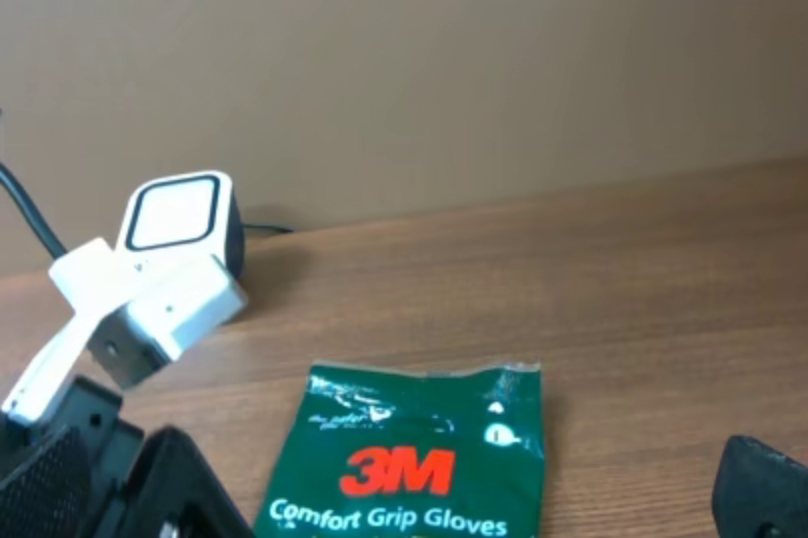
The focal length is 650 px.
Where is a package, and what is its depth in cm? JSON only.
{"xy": [411, 471], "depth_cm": 31.6}
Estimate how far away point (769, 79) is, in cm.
59.1
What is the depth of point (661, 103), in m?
0.60
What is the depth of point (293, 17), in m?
0.56
